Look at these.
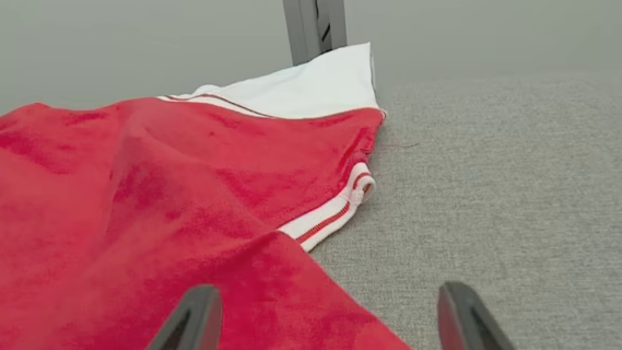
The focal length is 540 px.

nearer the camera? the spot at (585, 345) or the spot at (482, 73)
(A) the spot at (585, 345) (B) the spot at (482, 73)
A
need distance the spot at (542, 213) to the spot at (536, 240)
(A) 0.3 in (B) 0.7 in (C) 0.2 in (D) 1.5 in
B
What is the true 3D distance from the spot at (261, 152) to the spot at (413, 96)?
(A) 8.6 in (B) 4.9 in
B
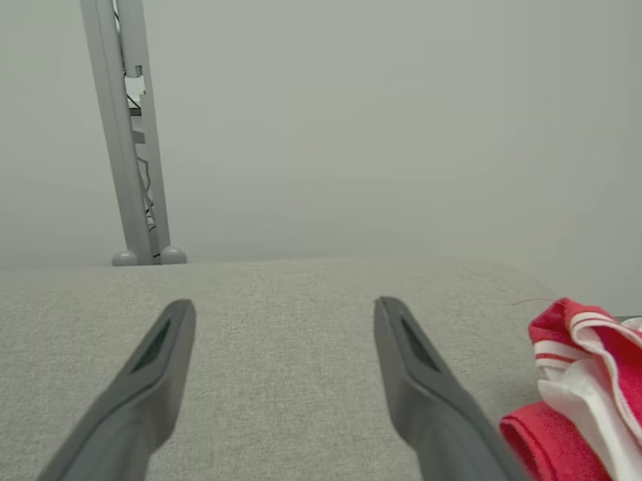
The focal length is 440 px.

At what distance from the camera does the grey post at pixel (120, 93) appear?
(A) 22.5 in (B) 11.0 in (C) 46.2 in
A
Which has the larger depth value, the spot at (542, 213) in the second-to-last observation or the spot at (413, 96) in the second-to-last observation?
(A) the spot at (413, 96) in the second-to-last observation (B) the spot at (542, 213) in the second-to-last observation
A
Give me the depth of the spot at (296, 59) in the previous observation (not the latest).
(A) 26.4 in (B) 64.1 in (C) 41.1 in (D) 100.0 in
A
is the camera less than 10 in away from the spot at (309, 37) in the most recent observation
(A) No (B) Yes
A
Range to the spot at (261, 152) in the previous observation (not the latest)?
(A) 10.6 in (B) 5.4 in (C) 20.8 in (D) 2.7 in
A
